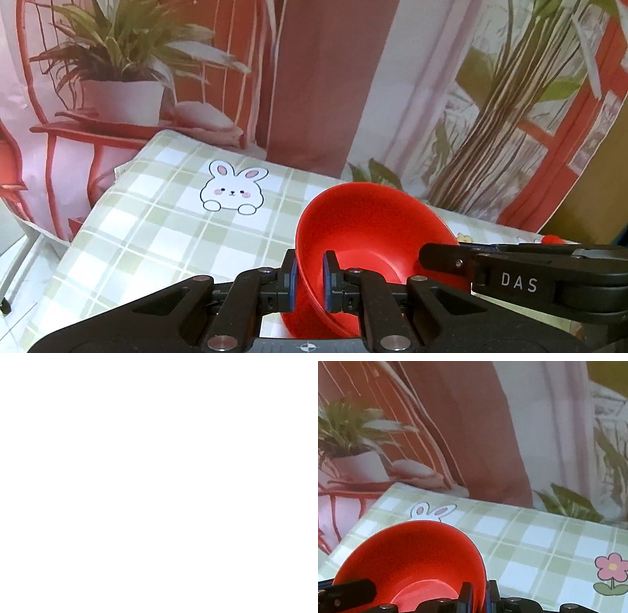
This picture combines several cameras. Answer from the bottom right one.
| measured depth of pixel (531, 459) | 32.9 cm |
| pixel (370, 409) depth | 36.7 cm |
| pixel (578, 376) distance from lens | 22.3 cm |
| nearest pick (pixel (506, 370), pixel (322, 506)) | Pixel (506, 370) |
